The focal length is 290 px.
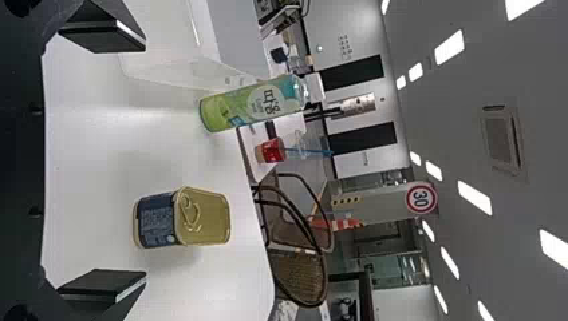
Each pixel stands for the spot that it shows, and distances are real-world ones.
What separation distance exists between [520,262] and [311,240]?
134.85 inches

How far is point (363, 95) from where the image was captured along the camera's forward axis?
852.1 centimetres

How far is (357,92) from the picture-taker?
8.60m

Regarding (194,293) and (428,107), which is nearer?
(194,293)

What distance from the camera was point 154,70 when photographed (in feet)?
0.95

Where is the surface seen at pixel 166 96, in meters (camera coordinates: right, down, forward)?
(-0.149, -0.077, 0.356)

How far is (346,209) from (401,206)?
123.2cm

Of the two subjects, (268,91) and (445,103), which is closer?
(268,91)

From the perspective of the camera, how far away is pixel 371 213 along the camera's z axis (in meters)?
5.63

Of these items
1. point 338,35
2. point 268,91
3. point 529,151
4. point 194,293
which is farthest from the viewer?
point 338,35

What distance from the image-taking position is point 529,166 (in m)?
2.96

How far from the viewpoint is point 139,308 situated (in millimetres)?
251

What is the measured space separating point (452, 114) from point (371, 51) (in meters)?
4.38

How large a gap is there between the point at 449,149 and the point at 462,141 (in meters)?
0.61

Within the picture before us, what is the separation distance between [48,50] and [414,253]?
382.72 inches

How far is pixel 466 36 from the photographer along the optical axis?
3747mm

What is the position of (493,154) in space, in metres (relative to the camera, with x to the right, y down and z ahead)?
(2.548, -0.061, 3.572)

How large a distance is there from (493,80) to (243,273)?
12.806 feet

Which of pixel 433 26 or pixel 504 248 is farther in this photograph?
pixel 433 26

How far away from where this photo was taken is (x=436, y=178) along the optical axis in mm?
6098

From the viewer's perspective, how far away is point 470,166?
14.284 ft

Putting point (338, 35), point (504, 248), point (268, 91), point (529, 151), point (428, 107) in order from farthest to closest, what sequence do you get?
point (338, 35) → point (428, 107) → point (504, 248) → point (529, 151) → point (268, 91)

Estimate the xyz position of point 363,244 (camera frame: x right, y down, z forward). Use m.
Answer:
(2.365, 2.653, 9.070)
